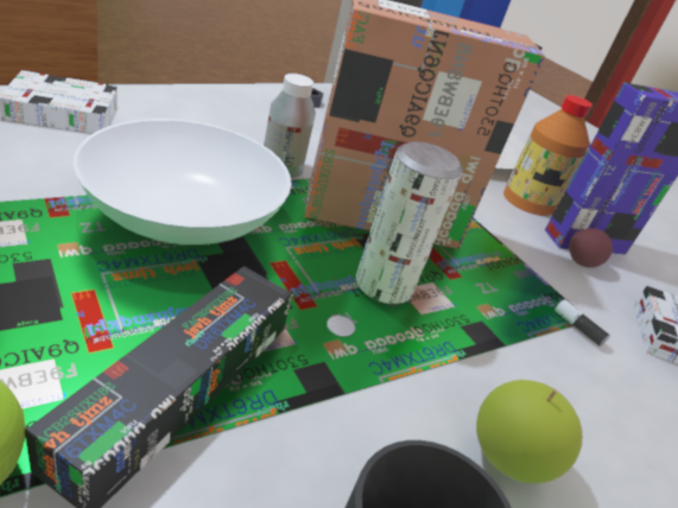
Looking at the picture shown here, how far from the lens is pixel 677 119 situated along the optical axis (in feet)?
1.890

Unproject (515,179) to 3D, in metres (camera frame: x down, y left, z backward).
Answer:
(-0.091, -0.216, -0.711)

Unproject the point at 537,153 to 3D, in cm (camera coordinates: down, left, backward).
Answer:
(-11.7, -23.1, -67.8)

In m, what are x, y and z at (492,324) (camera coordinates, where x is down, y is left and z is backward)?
(0.063, -0.136, -0.515)

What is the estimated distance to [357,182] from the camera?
22.01 inches

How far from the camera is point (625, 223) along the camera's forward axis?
0.651m

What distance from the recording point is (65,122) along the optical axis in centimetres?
61.0

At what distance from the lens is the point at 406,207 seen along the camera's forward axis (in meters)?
0.443

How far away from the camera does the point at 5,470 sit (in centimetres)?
27.9

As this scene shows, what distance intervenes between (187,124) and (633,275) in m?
0.510

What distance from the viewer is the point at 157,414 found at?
1.033 feet

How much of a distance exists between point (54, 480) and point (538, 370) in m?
0.365

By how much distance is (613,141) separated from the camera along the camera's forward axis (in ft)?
1.931

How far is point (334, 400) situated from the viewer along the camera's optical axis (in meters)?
0.405

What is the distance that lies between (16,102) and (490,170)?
0.487m
